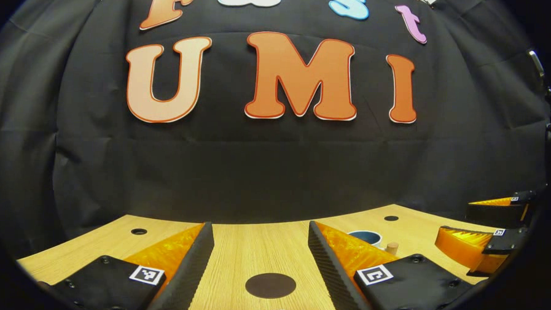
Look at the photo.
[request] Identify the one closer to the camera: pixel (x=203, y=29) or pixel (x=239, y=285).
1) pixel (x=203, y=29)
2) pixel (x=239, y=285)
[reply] 2
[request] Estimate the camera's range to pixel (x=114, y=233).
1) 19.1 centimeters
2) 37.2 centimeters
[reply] 2
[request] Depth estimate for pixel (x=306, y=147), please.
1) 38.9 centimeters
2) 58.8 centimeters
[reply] 2
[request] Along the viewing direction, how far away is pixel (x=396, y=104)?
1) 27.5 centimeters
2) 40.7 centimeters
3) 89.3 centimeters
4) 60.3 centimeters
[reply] 4
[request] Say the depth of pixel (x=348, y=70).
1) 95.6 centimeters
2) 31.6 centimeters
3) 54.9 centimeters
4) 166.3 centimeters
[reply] 3
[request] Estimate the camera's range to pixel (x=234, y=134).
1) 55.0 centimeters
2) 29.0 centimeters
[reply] 1
